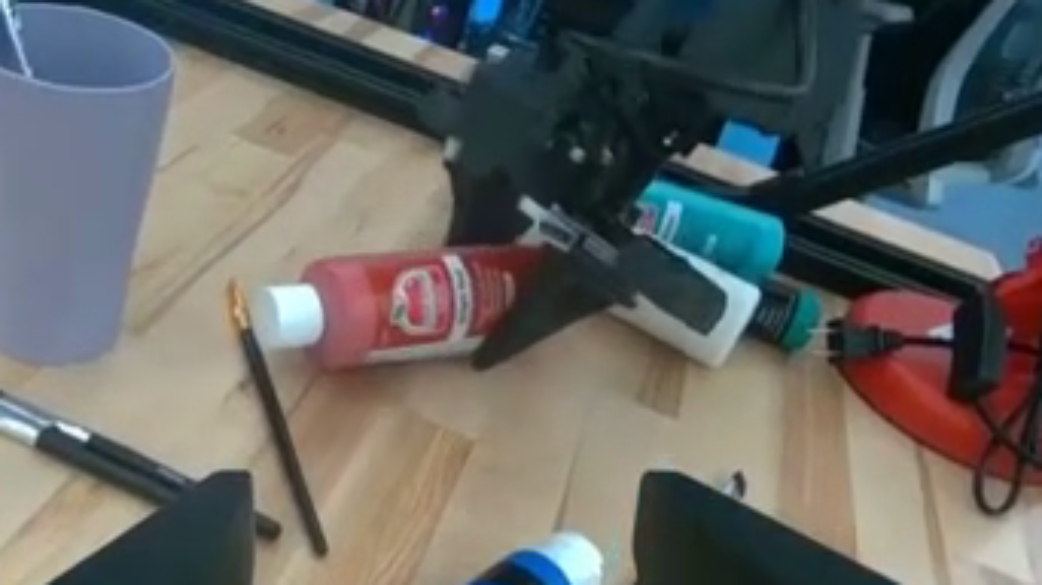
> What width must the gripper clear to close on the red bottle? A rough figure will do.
5cm
